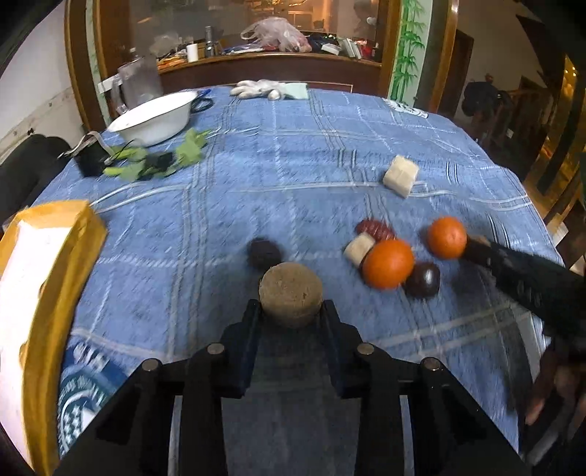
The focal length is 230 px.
Input: How must the big round tan chunk at (291, 291) translate in the camera frame (left/right, up/down, forward/back) to arrive where the white bowl at (154, 119) is? Round it.
Output: 0.18 m to the left, 0.19 m up, 0.12 m forward
Input: Judging by the image, which way, down or up, should the white bowl at (154, 119) go to reach the dark plum-like fruit at (423, 278)?
Output: down
Input: Which is it in the photo: is the white bowl at (154, 119) to the left or to the right of the red date?
Output: left
Input: Can you tell me if the big round tan chunk is too wide for a gripper that opens to 0.01 m? Write 1 for yes and 0 for no.
Output: 1
Input: With the white bowl at (154, 119) as the goal, is the required motion of the dark round fruit at (264, 253) to the left or to the right in the image?
Output: left
Input: Is the dark plum-like fruit at (423, 278) positioned on the right or on the left of the big round tan chunk, as seen in the image?
Output: right
